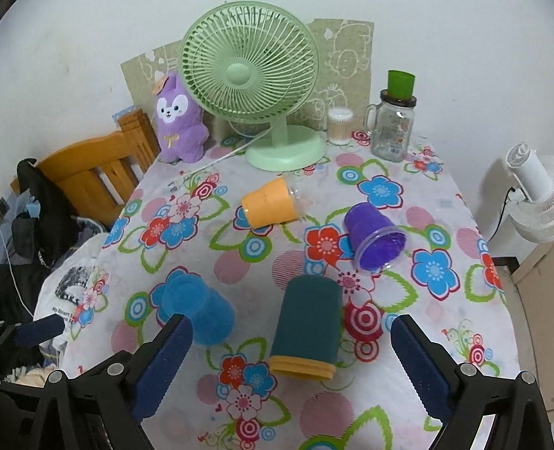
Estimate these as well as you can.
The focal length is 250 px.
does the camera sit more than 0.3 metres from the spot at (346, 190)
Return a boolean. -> True
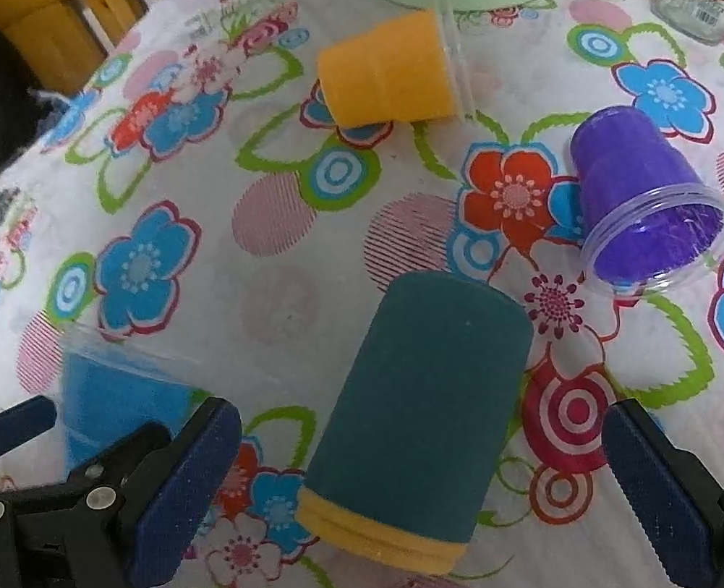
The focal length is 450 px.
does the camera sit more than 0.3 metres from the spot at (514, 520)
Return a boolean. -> False
